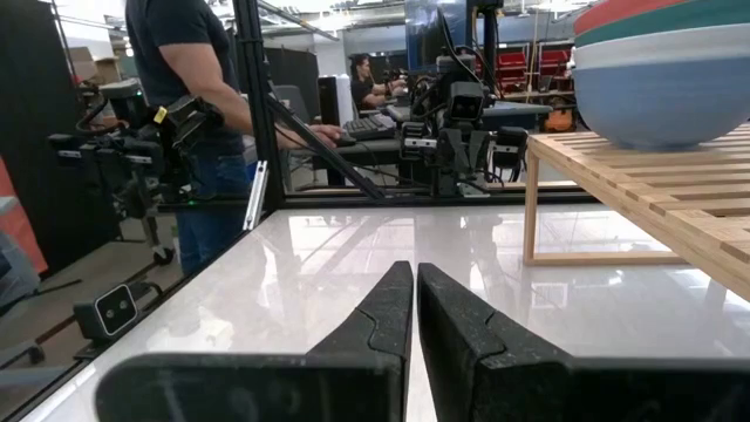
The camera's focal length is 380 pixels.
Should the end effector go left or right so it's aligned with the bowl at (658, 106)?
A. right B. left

A. right

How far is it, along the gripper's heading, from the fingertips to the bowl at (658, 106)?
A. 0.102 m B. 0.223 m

B. 0.223 m

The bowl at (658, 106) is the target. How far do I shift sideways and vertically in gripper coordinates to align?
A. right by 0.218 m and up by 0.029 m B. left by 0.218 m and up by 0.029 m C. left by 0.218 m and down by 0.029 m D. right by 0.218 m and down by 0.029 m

A. right by 0.218 m and up by 0.029 m

